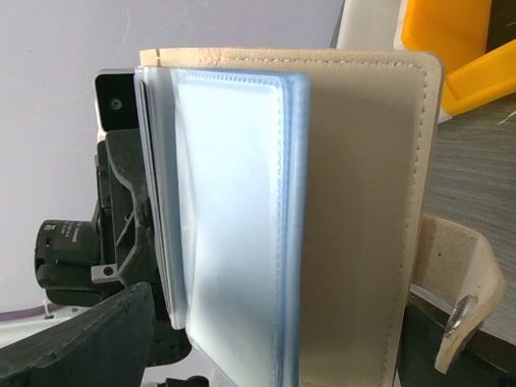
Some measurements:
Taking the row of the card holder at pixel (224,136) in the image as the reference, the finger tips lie below it.
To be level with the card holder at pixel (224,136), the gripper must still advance 0.8 centimetres.
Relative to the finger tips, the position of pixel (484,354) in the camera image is lower.
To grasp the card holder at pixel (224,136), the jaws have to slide left.
